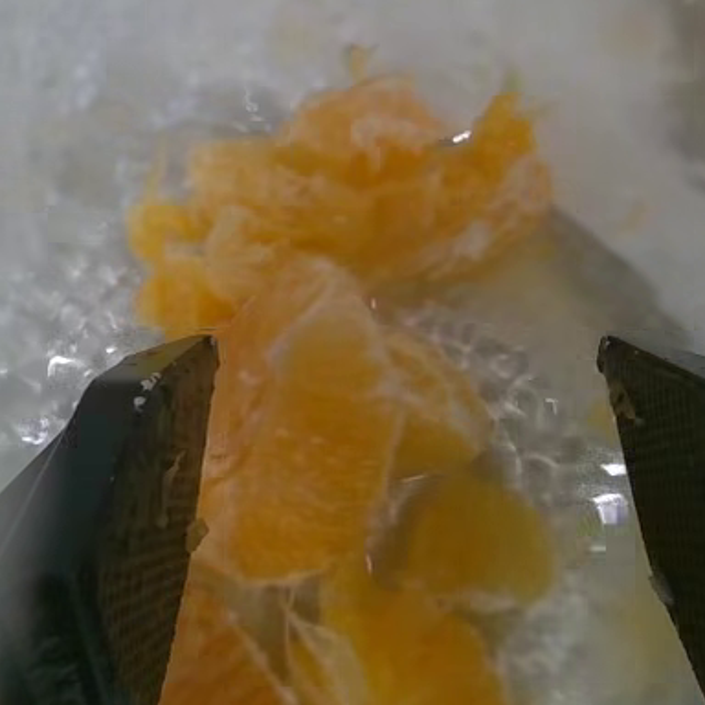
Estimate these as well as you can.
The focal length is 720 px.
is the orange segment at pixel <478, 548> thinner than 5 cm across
yes
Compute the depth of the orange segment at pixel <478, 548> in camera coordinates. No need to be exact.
11 cm
